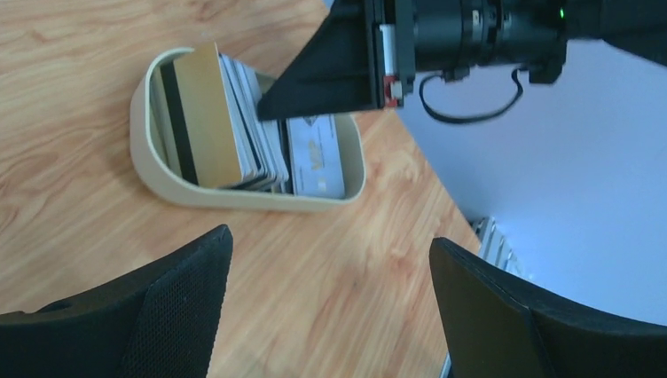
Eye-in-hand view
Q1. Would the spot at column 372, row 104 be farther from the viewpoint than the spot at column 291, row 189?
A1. no

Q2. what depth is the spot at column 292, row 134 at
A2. The spot at column 292, row 134 sits about 311 mm away.

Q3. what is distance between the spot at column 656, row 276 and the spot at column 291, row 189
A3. 549 mm or so.

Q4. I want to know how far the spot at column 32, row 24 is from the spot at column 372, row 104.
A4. I'd say 216 mm.

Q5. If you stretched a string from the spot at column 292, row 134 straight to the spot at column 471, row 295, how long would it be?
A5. It's about 232 mm.

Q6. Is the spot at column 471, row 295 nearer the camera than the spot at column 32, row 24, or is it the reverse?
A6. the spot at column 471, row 295

